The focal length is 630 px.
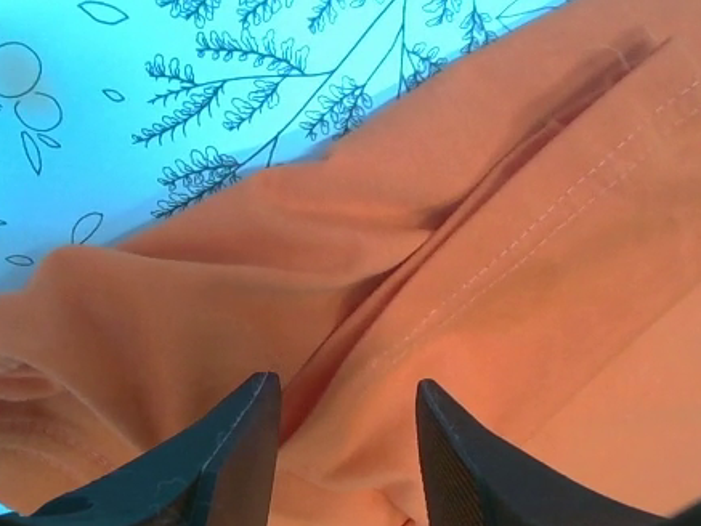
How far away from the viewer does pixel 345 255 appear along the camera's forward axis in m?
0.154

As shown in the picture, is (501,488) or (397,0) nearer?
(501,488)

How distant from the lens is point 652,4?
17.2 cm

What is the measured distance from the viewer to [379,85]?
0.537ft

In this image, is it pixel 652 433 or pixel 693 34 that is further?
pixel 652 433

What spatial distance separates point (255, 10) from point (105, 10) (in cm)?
3.3

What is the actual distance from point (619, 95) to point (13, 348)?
154mm

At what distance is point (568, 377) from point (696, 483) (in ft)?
0.332

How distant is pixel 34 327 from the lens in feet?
0.438

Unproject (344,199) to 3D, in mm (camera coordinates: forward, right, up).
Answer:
(153, -2, 15)

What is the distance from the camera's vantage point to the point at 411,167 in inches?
6.14

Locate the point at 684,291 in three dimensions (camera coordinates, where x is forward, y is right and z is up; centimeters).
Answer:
(19.4, 10.4, -0.9)

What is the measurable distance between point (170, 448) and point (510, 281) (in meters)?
0.109

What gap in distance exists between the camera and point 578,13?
164 mm

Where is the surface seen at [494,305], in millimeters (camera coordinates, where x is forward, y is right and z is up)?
(180, 41, -12)

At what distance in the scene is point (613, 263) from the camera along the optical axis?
0.603 feet

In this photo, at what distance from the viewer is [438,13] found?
0.529 ft

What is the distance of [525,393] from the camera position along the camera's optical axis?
200mm

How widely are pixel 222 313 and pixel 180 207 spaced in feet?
0.107

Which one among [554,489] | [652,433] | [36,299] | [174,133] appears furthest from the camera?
[652,433]

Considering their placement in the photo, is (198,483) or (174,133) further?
(174,133)

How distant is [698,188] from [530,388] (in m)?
0.076

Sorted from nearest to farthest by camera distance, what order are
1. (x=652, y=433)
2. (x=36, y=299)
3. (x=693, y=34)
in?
(x=36, y=299), (x=693, y=34), (x=652, y=433)
